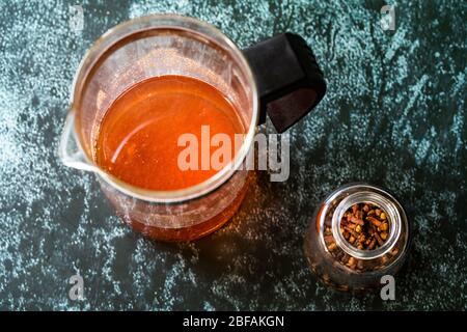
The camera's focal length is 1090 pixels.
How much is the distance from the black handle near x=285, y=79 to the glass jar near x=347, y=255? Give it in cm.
12 cm

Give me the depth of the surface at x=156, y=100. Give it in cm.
65 cm

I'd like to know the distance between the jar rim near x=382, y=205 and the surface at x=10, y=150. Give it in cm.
23 cm

